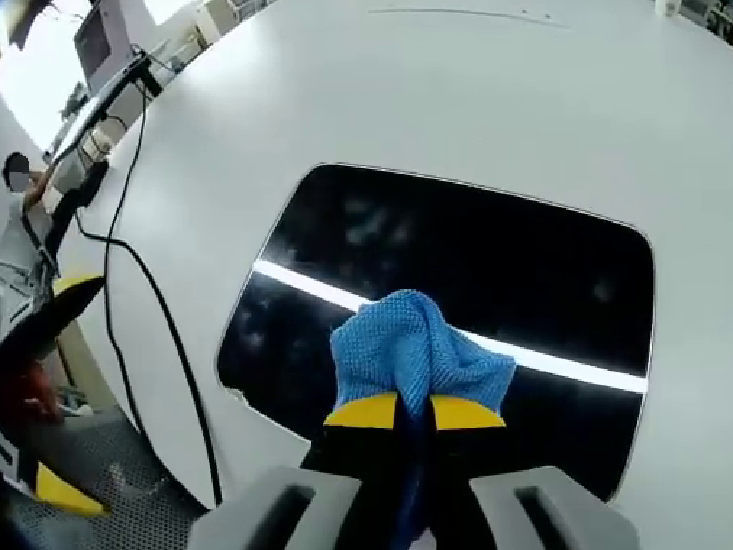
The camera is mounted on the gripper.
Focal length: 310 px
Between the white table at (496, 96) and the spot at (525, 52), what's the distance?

Around 4.3in.

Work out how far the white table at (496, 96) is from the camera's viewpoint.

Around 8.0in.

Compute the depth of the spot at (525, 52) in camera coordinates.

Around 8.9in.

